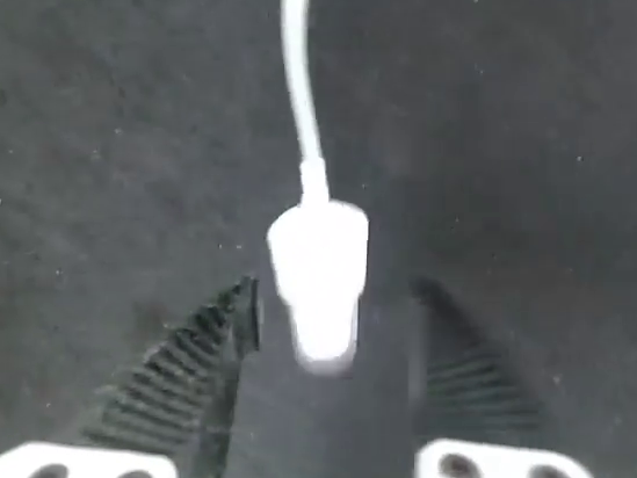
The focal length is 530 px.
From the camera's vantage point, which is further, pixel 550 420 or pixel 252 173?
pixel 252 173

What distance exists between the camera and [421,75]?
0.508ft

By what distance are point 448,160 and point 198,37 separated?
8.4 centimetres

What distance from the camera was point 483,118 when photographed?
156 millimetres

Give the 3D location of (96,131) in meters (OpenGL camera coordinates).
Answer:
(-0.071, 0.034, -0.167)

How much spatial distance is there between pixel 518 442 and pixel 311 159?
0.103 metres

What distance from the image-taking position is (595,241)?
0.534ft

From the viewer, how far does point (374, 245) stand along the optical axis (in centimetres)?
16.8

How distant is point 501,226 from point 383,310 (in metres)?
0.045

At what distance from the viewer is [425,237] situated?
0.167m

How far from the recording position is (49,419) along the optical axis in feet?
0.636

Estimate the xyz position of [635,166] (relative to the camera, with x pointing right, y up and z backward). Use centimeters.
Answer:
(9.3, 2.1, -15.6)

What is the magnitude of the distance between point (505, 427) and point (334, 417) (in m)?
0.106

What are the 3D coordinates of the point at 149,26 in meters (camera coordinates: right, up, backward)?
(-0.051, 0.065, -0.158)

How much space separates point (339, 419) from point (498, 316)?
2.53 inches

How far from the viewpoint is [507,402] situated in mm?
91

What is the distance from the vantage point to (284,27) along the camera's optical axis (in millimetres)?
155

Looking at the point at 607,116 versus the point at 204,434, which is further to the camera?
the point at 607,116

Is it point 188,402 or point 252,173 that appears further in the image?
point 252,173

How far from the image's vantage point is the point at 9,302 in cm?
18.4

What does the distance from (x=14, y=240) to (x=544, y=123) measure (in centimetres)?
17.5
